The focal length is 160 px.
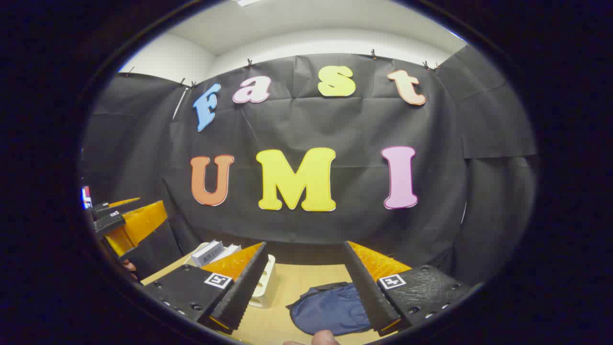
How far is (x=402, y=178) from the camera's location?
1.903ft

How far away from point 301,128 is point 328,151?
7.00 inches

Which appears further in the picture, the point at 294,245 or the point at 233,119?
the point at 233,119

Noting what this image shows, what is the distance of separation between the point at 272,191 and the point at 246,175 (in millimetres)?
164

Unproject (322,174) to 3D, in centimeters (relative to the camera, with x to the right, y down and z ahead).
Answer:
(8.2, -6.2, 65.0)

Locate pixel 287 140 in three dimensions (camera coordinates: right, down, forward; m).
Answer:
(-0.068, -0.241, 0.680)

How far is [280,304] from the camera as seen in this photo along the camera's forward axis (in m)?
0.44

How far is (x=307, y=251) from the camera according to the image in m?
0.67

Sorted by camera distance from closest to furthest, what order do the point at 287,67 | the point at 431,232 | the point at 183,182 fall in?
the point at 431,232 → the point at 287,67 → the point at 183,182

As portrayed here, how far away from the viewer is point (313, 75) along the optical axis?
67.0cm

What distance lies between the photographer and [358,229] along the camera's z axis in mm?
622

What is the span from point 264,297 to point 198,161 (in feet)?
2.87

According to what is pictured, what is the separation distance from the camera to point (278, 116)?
0.70 m

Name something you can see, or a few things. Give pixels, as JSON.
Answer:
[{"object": "schoolbag", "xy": [331, 308]}]

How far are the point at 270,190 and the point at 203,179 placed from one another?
43.6 cm

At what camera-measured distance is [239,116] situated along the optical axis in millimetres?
746

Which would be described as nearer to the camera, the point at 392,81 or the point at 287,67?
the point at 392,81

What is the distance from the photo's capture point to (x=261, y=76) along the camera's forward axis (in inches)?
29.08
